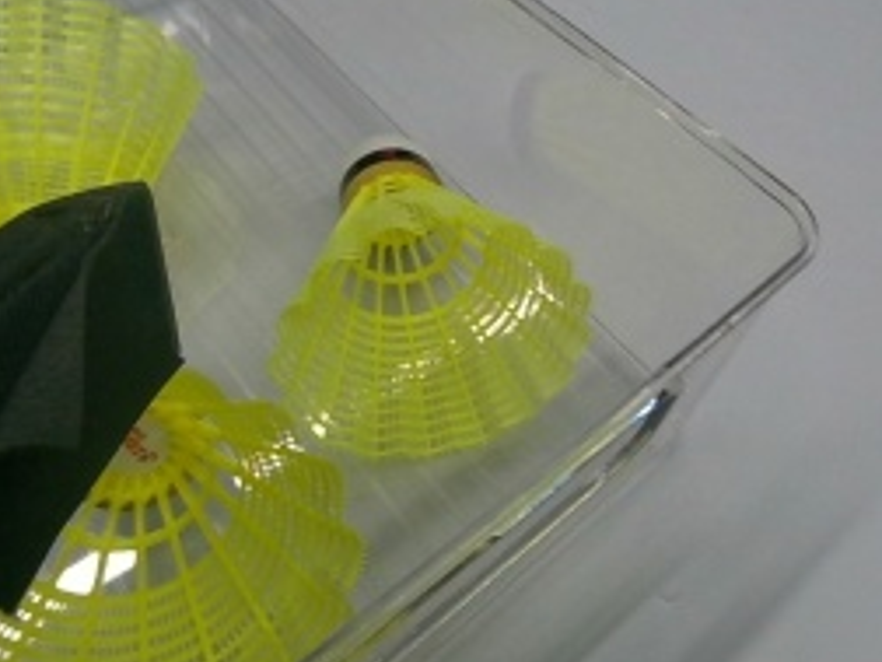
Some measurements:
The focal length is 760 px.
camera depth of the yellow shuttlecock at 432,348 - 187 mm
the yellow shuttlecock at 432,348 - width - 69 mm
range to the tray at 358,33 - 266 mm
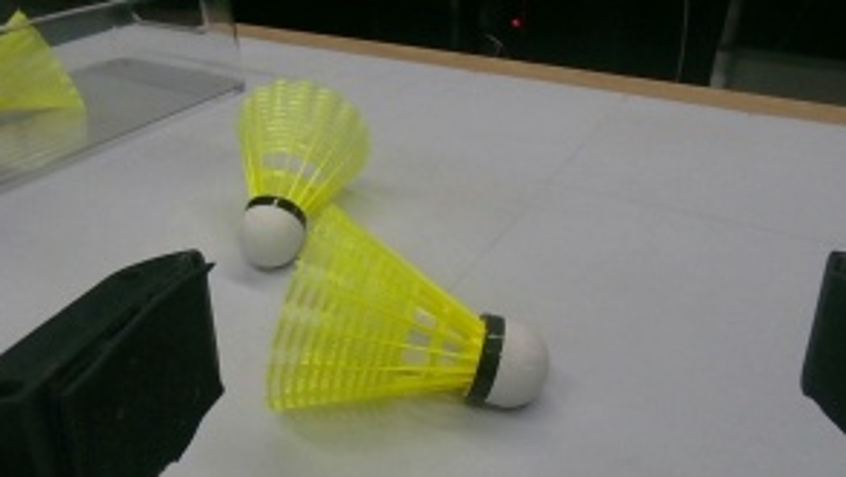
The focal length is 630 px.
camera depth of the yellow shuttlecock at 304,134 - 276 mm
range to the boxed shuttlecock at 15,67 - 319 mm
